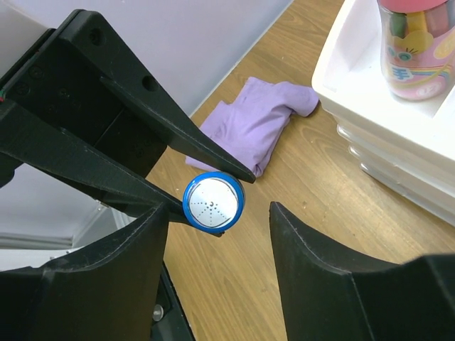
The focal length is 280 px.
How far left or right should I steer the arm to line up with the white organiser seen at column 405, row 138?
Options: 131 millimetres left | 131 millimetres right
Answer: 131 millimetres right
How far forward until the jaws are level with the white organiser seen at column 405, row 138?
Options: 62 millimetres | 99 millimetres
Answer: 62 millimetres
